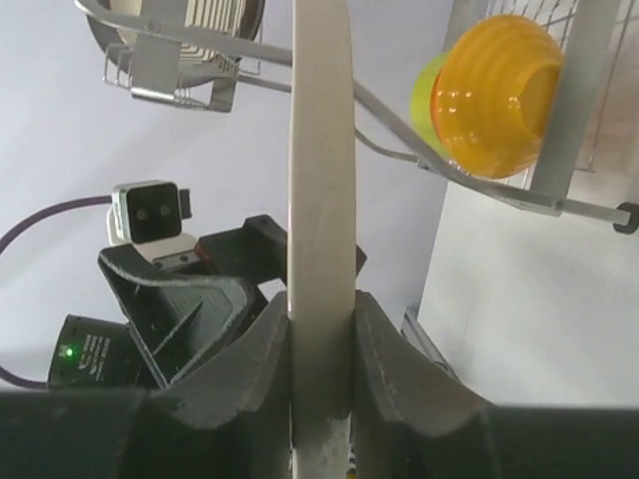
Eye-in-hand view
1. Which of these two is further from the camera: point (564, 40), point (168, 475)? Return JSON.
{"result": "point (564, 40)"}
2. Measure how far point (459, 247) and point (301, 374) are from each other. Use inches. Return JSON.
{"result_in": 26.6}
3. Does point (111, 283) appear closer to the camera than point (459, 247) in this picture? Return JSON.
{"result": true}
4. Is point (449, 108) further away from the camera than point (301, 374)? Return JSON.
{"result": true}
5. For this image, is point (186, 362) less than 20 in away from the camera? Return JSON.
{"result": true}
